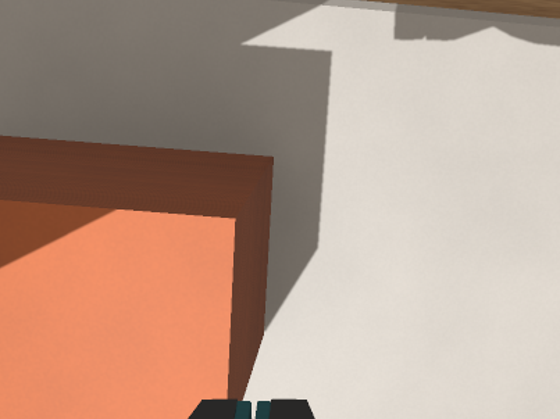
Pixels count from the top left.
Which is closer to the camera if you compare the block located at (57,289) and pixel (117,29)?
the block located at (57,289)
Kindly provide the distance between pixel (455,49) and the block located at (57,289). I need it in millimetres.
116mm
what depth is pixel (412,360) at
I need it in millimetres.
251mm
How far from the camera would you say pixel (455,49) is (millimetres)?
232mm
